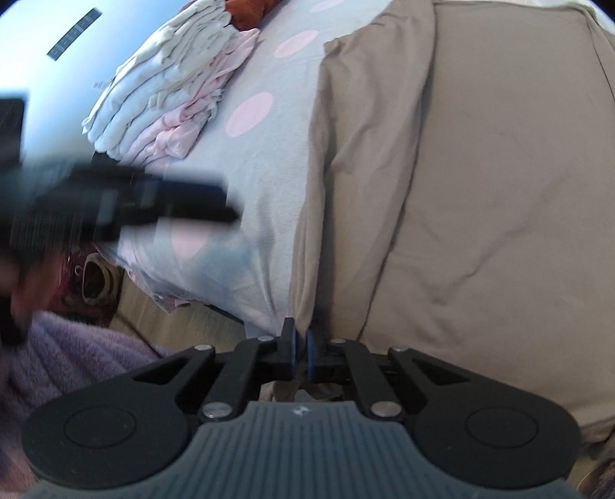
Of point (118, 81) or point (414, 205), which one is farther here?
point (118, 81)

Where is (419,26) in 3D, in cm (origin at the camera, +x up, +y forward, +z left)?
(25.4, 21.4, -12.6)

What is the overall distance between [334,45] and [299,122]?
0.103 metres

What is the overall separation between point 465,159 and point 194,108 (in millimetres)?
326

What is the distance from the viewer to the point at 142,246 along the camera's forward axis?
0.326 meters

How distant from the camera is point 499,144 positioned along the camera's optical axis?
0.154 meters

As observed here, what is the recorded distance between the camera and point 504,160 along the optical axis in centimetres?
14.9

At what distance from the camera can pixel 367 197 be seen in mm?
180

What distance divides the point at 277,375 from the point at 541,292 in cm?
14.6

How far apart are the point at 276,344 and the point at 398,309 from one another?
3.36 inches

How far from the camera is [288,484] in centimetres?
3.5

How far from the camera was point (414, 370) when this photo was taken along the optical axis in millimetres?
72

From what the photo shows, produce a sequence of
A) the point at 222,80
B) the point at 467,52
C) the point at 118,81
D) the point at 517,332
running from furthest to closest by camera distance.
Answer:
the point at 222,80 → the point at 118,81 → the point at 467,52 → the point at 517,332

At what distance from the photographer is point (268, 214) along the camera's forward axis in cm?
23.2

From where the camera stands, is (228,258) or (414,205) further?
(228,258)

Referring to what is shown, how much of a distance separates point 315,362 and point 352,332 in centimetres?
7.4

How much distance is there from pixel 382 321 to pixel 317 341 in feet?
0.214

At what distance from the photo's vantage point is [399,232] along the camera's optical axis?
0.564 feet

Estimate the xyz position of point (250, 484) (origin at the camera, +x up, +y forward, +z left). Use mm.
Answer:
(-36, 35, 9)

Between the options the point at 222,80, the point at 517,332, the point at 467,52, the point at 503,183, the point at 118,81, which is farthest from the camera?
the point at 222,80

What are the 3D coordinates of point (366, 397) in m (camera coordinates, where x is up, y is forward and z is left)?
(-0.032, 0.061, -0.015)

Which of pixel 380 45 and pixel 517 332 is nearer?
pixel 517 332

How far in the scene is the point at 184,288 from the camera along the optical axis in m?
0.277
